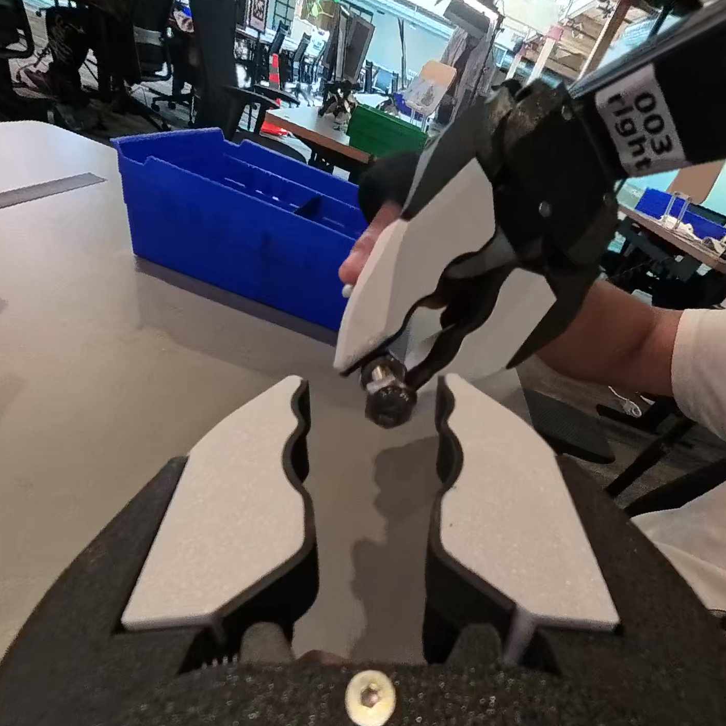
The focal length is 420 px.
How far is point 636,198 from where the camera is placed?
11.873ft

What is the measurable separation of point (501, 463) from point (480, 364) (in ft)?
0.263

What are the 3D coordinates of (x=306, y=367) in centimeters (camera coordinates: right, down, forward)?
(-5.1, 0.8, 38.5)

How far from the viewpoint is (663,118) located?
156 millimetres

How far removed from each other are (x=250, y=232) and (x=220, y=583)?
1.271ft

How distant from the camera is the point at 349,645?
0.197 metres

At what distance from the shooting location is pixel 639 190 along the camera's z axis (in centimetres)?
370.5

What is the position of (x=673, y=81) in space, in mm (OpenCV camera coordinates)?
(103, -91, 145)

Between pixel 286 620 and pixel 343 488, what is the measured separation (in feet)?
0.713

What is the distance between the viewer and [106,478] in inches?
9.31

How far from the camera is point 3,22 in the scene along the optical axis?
93.33 inches

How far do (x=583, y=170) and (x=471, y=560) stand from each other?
0.178 meters

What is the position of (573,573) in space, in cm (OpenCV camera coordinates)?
(3.4, 3.5, 6.3)

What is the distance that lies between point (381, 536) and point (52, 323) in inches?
11.54

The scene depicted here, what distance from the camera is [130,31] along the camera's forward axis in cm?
291.7

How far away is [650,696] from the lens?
0.153 ft

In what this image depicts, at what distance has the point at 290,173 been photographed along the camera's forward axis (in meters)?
0.577
